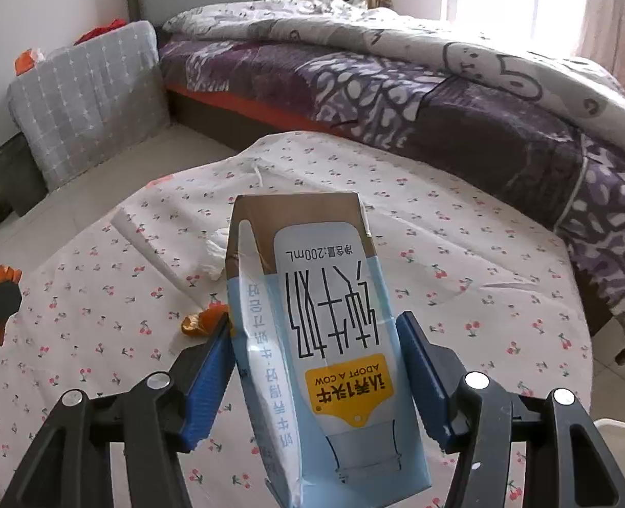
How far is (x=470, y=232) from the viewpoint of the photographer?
1.069 ft

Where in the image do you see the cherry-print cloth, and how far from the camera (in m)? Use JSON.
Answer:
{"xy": [478, 261], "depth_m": 0.295}

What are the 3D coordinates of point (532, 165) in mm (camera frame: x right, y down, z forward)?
(305, -120, 348)

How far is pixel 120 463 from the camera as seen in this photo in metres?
0.174

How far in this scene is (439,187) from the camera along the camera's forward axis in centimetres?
38.2

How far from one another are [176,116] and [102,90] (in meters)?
0.377

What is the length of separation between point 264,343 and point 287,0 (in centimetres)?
196.6

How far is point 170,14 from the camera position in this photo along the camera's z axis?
1136 mm

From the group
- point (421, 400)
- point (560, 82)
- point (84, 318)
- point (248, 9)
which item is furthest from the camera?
point (248, 9)

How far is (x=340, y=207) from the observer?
118mm

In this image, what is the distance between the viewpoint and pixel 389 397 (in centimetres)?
9.3

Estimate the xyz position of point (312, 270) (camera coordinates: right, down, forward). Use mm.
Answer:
(0, 5, 107)

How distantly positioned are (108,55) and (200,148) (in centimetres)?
57.1

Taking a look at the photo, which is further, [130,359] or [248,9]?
[248,9]

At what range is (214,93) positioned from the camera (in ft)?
2.804

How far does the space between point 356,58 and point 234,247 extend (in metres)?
0.654

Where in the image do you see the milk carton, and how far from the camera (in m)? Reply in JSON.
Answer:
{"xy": [324, 343], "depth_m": 0.098}

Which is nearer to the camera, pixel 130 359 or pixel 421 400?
pixel 421 400

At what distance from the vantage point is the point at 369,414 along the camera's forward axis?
9.0cm
